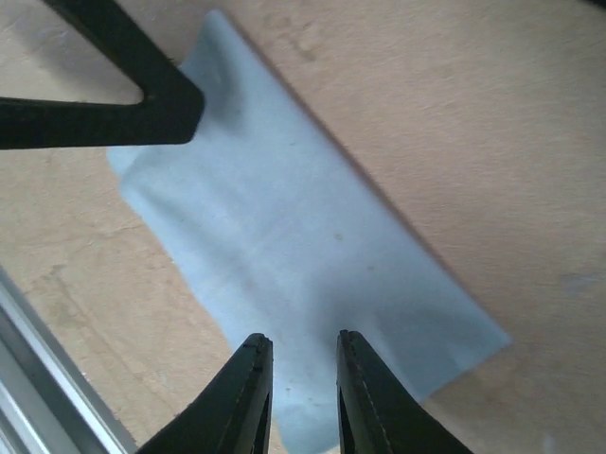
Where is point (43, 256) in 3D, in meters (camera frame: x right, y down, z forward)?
(-0.111, 0.014, 0.157)

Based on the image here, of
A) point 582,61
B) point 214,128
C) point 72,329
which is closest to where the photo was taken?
point 582,61

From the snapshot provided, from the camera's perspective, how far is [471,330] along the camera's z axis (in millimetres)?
103

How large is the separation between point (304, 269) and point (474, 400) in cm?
6.1

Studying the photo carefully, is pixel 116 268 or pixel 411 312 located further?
pixel 116 268

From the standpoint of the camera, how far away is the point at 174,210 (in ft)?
0.443

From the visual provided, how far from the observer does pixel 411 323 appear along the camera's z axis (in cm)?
10.8

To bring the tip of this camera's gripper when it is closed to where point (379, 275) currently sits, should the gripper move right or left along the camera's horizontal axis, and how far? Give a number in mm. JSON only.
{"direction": "right", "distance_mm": 22}

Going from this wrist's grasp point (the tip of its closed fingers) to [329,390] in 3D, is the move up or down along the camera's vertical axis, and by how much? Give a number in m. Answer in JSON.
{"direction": "down", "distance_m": 0.018}

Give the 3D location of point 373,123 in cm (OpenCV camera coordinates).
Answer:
(2.1, -3.1, 11.2)

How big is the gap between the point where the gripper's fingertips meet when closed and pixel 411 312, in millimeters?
34

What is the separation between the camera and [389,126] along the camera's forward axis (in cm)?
11.0

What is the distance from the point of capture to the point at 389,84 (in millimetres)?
110

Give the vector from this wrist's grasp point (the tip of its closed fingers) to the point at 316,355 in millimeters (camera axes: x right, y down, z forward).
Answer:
(4, 8, 21)

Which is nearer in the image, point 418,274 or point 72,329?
point 418,274

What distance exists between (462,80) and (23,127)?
11.1cm

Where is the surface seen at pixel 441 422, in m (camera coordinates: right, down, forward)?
(0.040, 0.057, 0.106)

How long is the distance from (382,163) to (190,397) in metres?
0.106

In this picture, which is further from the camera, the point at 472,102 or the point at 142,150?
the point at 142,150

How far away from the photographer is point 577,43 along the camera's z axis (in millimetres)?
95

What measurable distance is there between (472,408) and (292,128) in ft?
0.324

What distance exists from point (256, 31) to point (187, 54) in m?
0.028

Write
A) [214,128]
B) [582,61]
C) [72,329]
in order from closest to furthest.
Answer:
1. [582,61]
2. [214,128]
3. [72,329]

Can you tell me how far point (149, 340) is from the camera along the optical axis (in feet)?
0.456

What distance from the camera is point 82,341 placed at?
150 mm

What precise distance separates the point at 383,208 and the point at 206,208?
61mm

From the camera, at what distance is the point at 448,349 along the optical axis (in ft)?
0.344
